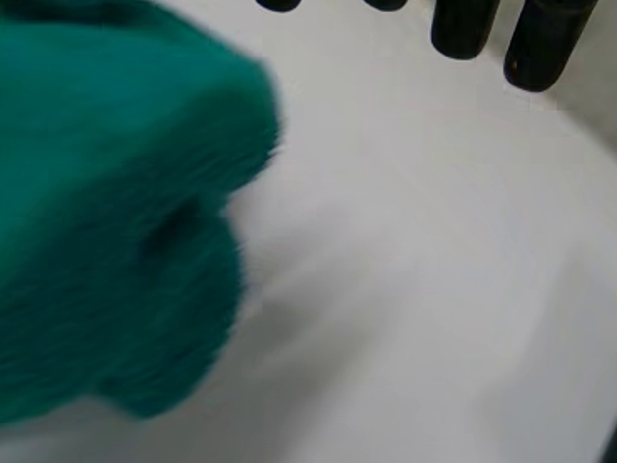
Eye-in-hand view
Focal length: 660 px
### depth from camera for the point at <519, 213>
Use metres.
0.460 m

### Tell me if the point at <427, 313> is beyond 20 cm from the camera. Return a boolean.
true

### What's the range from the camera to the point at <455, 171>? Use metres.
0.454 m

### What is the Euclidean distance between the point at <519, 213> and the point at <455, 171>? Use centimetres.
5.3 cm

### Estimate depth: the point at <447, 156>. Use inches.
18.2 in

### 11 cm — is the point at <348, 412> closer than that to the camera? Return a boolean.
false

